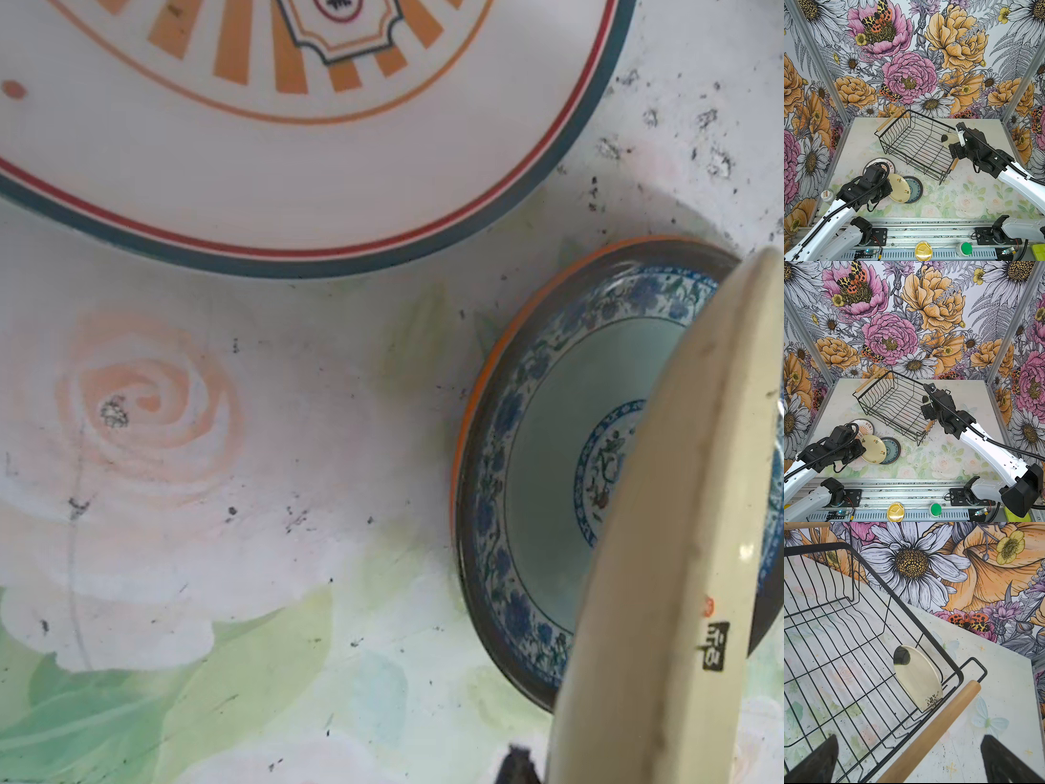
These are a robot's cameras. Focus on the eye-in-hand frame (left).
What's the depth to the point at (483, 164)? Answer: 16.1 centimetres
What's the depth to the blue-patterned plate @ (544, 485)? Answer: 19.8 centimetres
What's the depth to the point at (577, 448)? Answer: 20.0 centimetres
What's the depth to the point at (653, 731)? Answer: 5.6 centimetres
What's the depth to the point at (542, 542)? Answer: 19.9 centimetres
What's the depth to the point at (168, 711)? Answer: 20.3 centimetres
